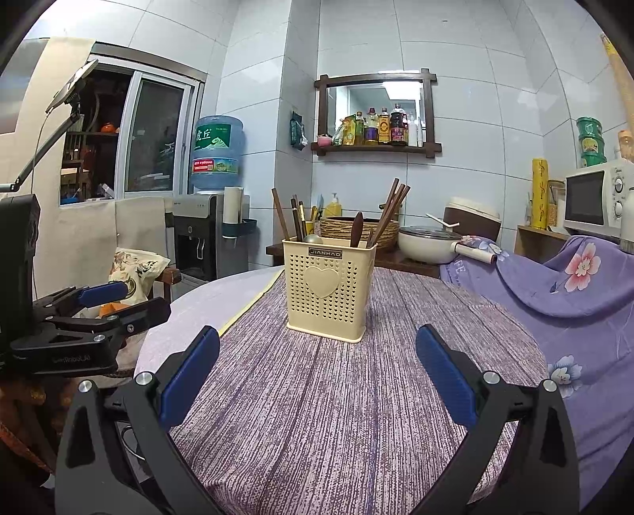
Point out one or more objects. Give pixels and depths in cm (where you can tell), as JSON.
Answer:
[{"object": "cream perforated utensil holder", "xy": [329, 289], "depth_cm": 37.0}, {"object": "metal spoon", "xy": [313, 239]}, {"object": "round table", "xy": [317, 416], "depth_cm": 22.0}, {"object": "pot", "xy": [430, 242], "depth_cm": 86.3}]

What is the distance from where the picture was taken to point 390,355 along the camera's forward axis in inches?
13.18

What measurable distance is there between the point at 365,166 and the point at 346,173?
12.4cm

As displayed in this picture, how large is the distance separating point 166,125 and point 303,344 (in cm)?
137.7

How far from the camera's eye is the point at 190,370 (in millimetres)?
79

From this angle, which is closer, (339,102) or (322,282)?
(322,282)

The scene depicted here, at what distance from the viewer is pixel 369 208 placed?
4.586 feet

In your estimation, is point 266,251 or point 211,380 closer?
point 211,380

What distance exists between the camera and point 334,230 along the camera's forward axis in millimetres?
1056

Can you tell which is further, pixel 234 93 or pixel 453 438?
pixel 234 93

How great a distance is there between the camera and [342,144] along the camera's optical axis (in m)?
1.305

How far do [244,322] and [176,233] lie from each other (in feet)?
3.212

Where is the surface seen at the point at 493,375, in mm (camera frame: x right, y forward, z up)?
(65, 64, -44)

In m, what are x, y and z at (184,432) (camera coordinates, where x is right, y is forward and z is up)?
(-0.133, 0.170, -0.178)

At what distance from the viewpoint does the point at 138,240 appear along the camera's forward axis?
974 mm

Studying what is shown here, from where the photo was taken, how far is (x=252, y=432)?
0.190 m

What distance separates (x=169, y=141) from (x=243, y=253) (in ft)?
2.618

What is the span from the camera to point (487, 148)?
1.026 m
